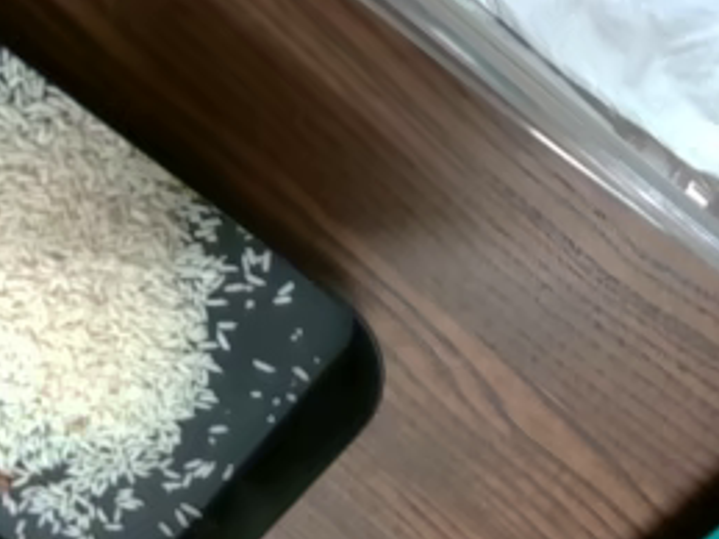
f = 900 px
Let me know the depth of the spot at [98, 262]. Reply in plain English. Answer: 10.4 in.
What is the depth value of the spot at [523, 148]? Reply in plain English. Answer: Its depth is about 10.1 in.
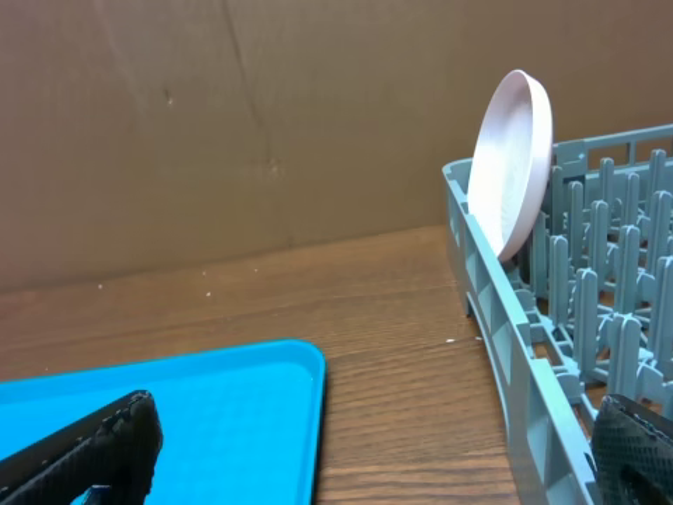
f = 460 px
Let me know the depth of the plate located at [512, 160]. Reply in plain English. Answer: 17.7 in.
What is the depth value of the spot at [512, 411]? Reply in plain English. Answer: Its depth is about 10.2 in.
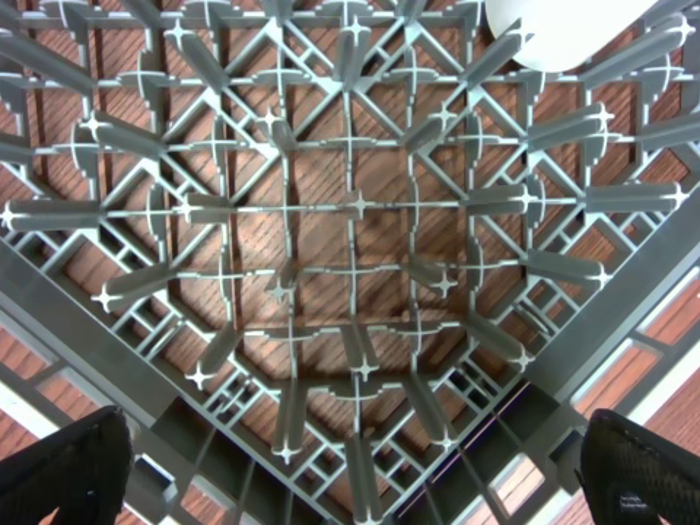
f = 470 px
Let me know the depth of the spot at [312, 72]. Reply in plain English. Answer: 11.0 in.
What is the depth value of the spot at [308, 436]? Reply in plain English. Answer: Its depth is about 11.9 in.
